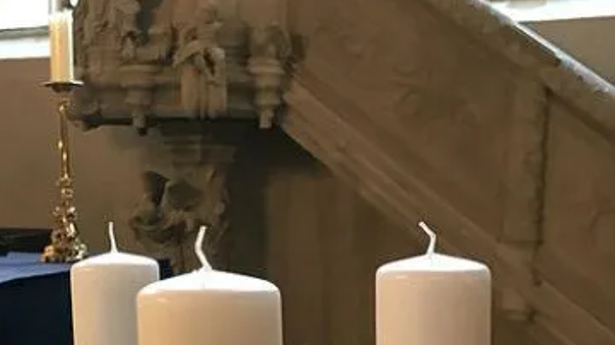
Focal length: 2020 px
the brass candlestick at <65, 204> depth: 4.89 m
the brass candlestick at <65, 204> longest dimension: 0.43 m
